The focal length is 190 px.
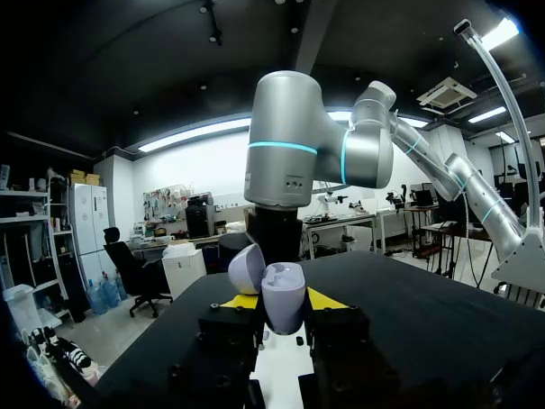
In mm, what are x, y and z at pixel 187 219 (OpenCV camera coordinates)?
(-1281, 206, 2667)

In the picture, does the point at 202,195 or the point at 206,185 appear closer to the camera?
the point at 202,195

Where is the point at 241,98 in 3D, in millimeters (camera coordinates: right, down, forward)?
(-545, -1802, 2852)

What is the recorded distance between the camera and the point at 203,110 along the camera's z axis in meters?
2.850

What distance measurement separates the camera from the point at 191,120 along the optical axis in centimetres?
284.3

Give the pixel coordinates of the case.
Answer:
(282,298)

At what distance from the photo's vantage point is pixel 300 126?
0.716 feet

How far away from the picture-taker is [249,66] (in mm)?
2381

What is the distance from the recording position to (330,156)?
25.5cm

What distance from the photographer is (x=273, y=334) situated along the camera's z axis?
0.260m

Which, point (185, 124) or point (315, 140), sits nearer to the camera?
point (315, 140)

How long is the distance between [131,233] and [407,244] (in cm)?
529.7

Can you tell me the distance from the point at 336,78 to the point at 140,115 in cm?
371.4

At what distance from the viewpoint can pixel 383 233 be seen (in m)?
2.641

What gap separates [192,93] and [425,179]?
490.9cm

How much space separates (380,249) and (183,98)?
433.7 centimetres

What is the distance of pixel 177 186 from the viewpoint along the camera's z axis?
3.185 metres

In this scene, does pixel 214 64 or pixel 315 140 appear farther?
pixel 214 64
